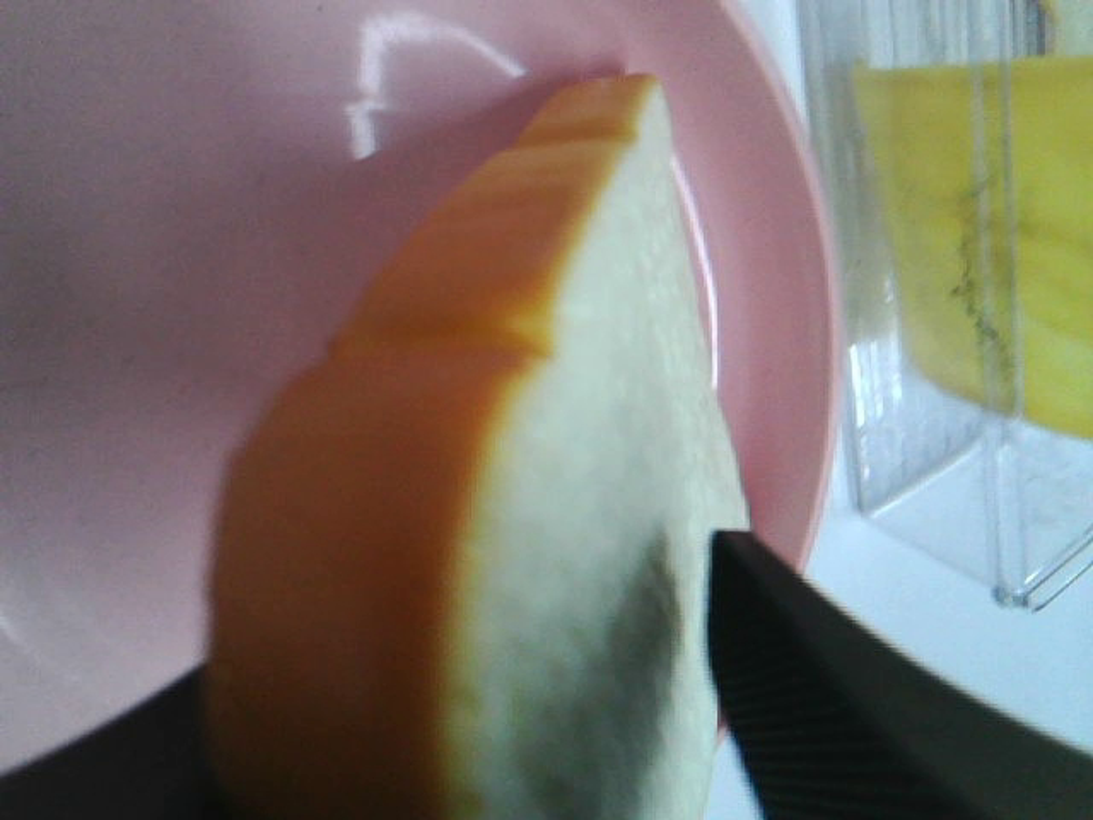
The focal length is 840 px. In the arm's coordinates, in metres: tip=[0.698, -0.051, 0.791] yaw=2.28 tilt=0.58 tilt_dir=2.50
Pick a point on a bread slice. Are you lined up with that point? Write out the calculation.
Bread slice: at (472, 511)
Where the gripper would land: (402, 486)
Offset right in the image ~ -0.035 m, after correcting for the viewing angle (in raw pixels, the point is right of the landing spot)
Offset up in the image ~ 0.036 m, after correcting for the viewing angle (in raw pixels, the point is below the landing spot)
Image right, in the arm's axes = (cos(yaw), sin(yaw)) = (cos(2.28), sin(2.28)) = (-0.651, 0.759)
Image up, in the arm's axes = (-sin(yaw), cos(yaw)) = (-0.759, -0.651)
Move = offset right * image right + offset up * image up = -0.035 * (-0.651, 0.759) + 0.036 * (-0.759, -0.651) = (-0.005, -0.050) m
Target = tip + move = (0.698, -0.051) + (-0.005, -0.050) = (0.693, -0.101) m
Distance to move = sqrt((-0.005)**2 + (-0.050)**2) = 0.050 m
Lined up (within 0.02 m)? 0.050 >= 0.02, so no
